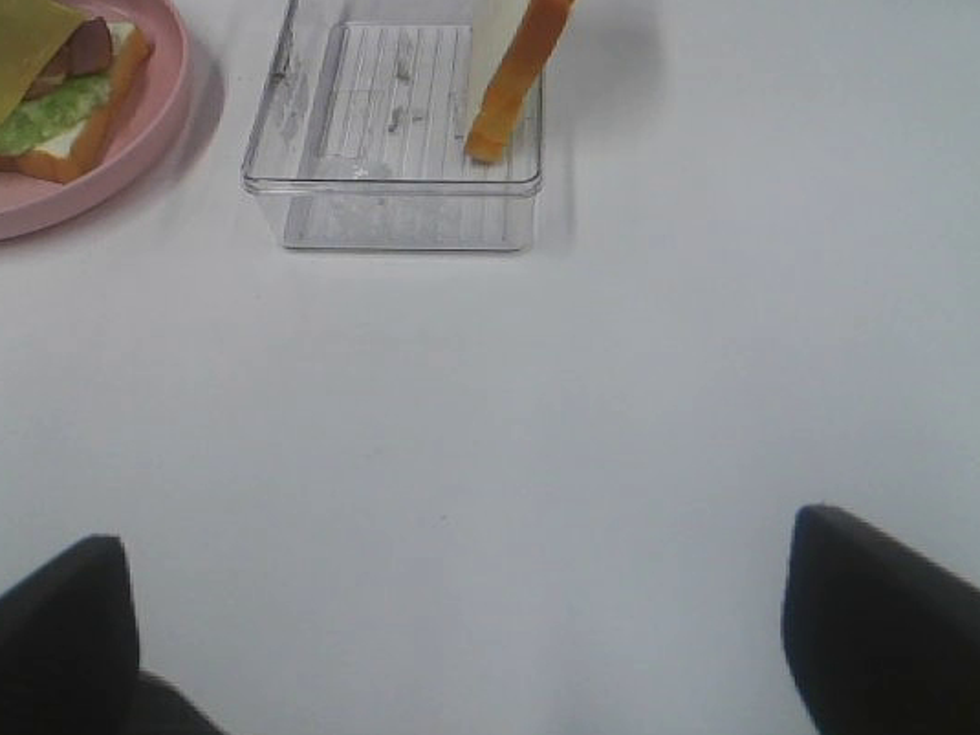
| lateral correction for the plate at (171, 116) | left |
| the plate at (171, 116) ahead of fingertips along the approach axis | 37 cm |
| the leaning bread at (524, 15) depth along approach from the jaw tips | 31 cm |
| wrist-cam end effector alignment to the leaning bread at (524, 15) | right: 4 cm, up: 6 cm |
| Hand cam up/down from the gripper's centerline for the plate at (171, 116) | up |
